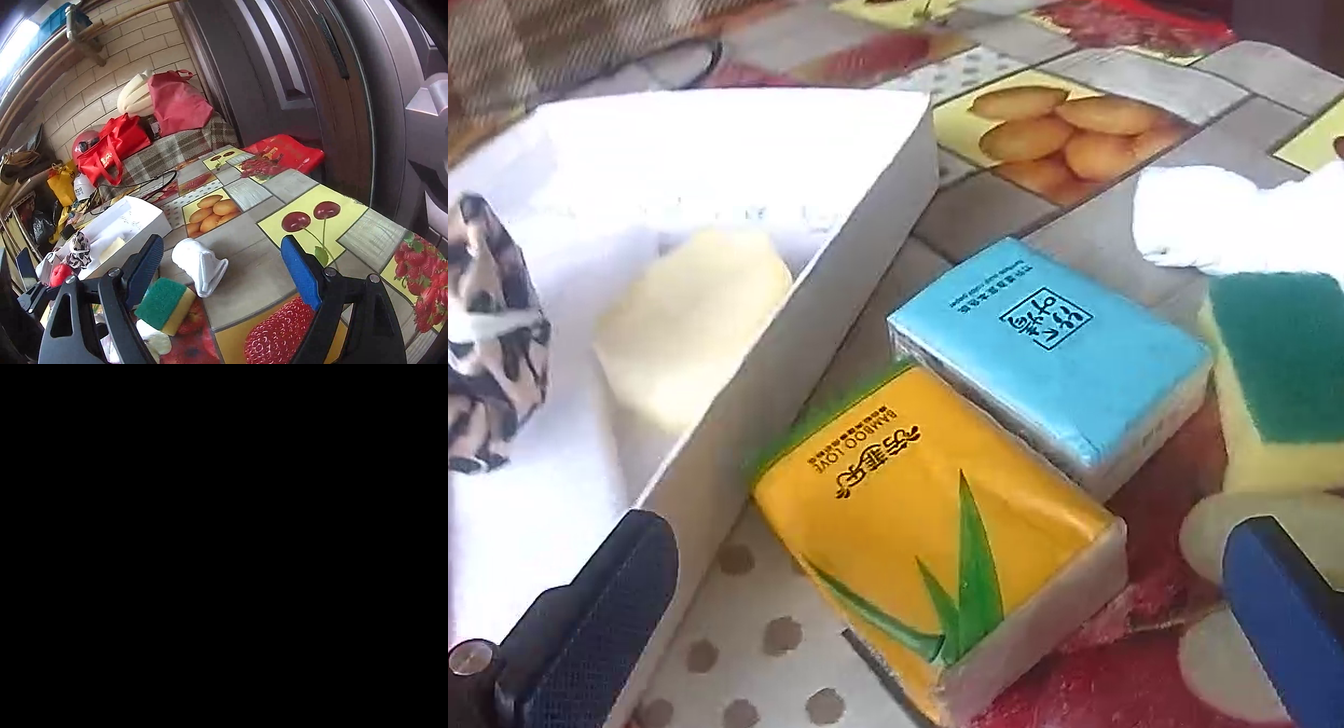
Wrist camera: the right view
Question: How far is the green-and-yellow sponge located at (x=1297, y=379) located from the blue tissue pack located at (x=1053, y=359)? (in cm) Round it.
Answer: 6

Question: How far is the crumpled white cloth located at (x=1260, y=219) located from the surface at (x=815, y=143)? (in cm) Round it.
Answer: 18

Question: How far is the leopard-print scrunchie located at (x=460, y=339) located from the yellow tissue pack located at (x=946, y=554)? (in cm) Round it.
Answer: 12

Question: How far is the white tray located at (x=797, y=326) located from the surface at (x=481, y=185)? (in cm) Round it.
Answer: 26

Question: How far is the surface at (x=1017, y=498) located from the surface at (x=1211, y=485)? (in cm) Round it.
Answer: 6

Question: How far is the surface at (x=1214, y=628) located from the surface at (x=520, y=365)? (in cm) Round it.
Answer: 18

